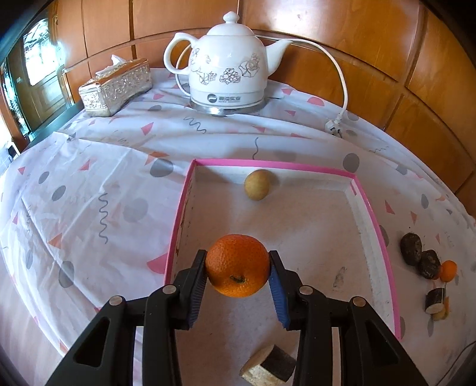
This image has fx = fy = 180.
Input: Laying a cloth over one half of the frame, right or left, which half leaves the part of the silver tissue box near (116, 88) covered?
Output: left
Input: If this photo were flipped upside down, would the white kettle appear below the small yellow-brown fruit near (256, 184)?
Output: yes
Input: Picture a shutter sliding down over the image from the top. Which gets covered first: the small yellow-brown fruit near (256, 184) or the white kettle?
Output: the white kettle
